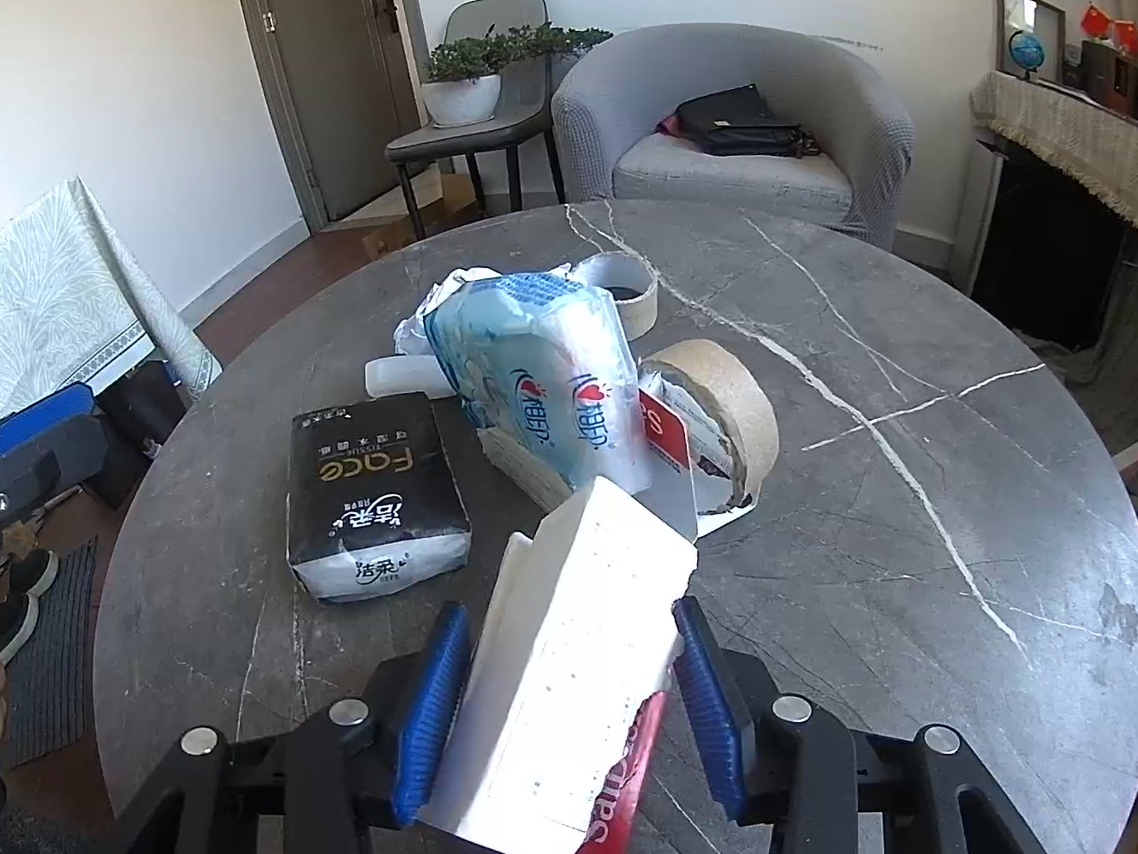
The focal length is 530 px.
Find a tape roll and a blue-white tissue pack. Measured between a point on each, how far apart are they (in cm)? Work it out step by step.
Tape roll: at (700, 368), depth ≈ 13.3 cm
Blue-white tissue pack: at (534, 353), depth ≈ 11.5 cm
Gap across the image ≈ 4.2 cm
Depth gap = 13.3 - 11.5 = 1.8 cm
Distance = sqrt(gap across the image^2 + depth gap^2) = sqrt(4.2^2 + 1.8^2) = 4.6 cm
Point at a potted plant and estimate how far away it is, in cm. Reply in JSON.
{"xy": [463, 67], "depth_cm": 95.2}
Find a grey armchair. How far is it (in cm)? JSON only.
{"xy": [629, 82], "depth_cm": 93.7}
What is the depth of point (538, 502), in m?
0.167
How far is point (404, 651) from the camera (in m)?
0.141
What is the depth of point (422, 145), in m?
1.112
